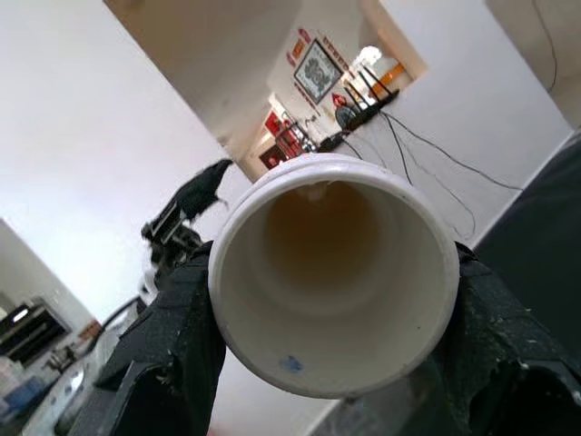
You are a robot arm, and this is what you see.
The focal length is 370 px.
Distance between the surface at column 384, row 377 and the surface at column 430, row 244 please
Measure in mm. 30 millimeters.
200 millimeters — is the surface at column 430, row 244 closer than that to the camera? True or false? True.
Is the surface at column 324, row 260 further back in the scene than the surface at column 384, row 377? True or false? True.
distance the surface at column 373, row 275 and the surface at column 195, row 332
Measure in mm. 57 millimeters.
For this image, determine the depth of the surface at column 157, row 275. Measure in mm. 272 millimeters.
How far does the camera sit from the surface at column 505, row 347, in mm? 61 millimeters.
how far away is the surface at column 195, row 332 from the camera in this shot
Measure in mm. 66 millimeters.
